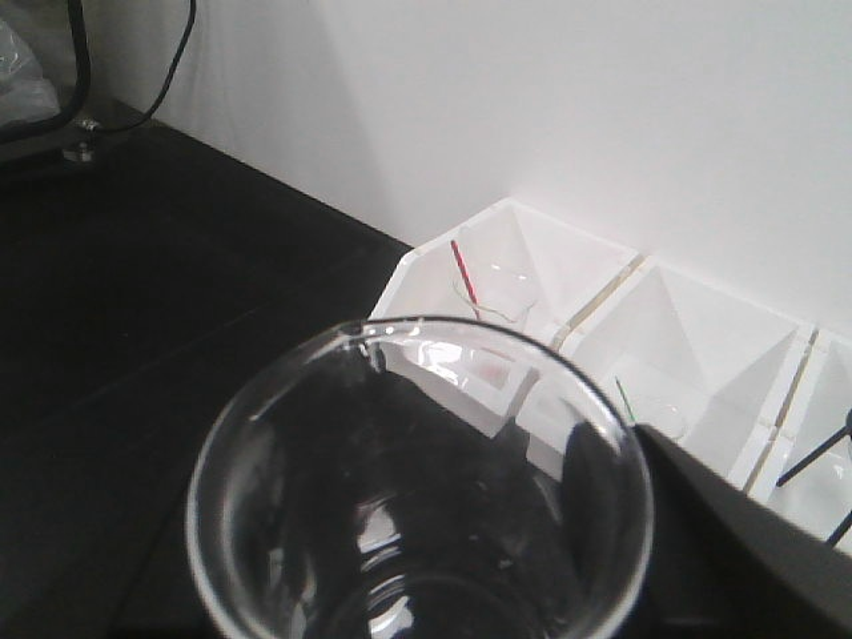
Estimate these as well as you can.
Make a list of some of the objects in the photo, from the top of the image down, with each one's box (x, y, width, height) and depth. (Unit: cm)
- white plastic bin: [371, 198, 265, 145], 70.4 cm
- white plastic bin: [560, 258, 252, 229], 65.6 cm
- white plastic bin: [749, 331, 103, 208], 53.8 cm

